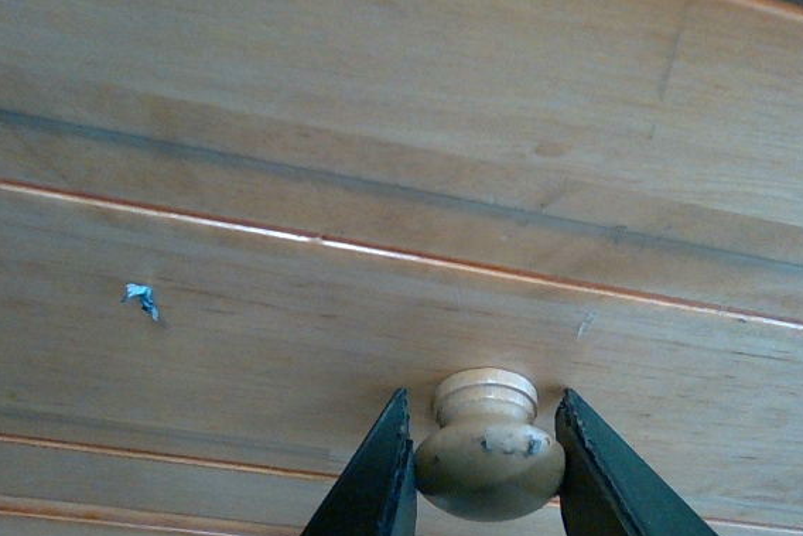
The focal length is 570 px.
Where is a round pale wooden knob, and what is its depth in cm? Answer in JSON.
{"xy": [491, 468], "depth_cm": 8.3}
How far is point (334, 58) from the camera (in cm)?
6.1
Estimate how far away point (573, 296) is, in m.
0.09
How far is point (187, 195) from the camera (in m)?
0.07
